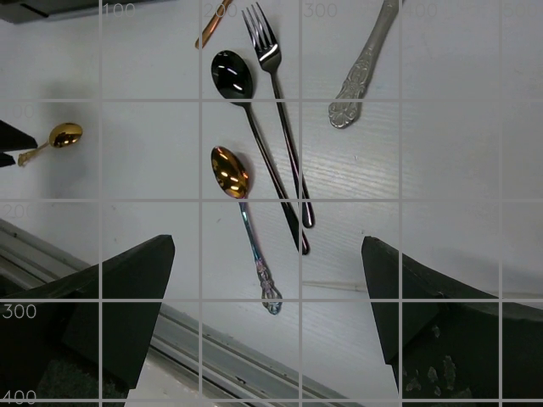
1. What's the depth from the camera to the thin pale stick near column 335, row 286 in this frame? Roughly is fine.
28 cm
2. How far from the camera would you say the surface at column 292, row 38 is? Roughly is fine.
31 cm
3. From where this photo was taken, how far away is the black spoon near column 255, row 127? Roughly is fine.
32 cm
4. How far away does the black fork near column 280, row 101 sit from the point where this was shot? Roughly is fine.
31 cm
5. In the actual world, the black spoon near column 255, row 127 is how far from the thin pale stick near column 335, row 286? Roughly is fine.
16 cm
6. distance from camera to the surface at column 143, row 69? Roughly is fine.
40 cm
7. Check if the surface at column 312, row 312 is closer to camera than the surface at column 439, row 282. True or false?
false
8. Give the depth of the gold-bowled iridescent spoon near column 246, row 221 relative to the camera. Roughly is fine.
32 cm
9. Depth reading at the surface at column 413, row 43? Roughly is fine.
26 cm
